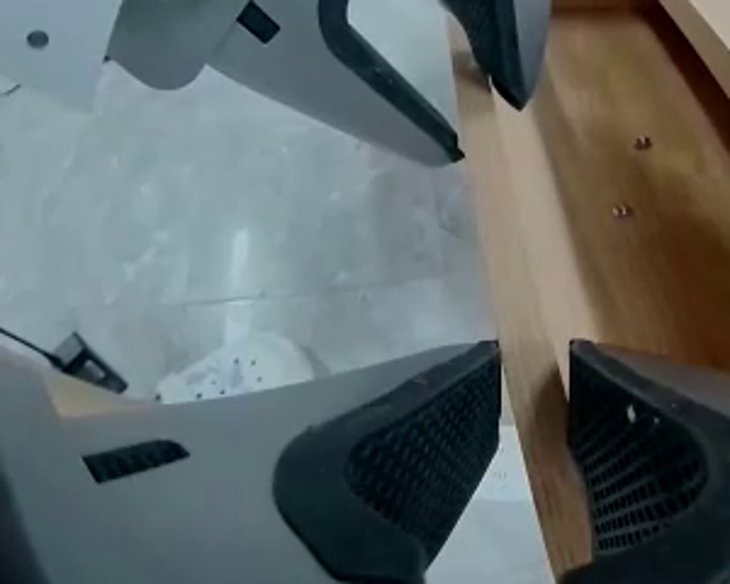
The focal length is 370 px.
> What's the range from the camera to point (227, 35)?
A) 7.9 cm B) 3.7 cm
A
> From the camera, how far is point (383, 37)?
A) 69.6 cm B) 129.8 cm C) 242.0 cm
A
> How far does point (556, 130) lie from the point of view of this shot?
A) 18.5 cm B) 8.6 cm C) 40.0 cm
A
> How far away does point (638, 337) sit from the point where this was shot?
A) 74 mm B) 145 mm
B
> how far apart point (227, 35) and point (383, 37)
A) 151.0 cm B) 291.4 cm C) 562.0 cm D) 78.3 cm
D
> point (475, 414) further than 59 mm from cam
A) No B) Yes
B
